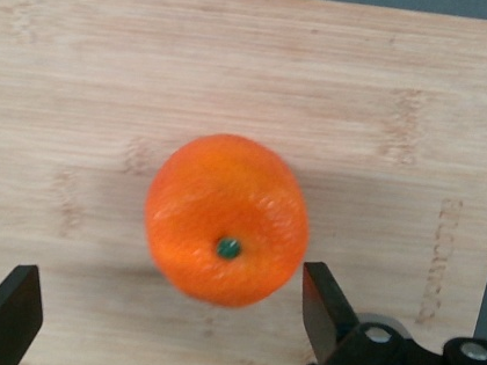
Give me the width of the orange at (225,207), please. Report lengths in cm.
6.3 cm.
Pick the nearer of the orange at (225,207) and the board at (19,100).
The orange.
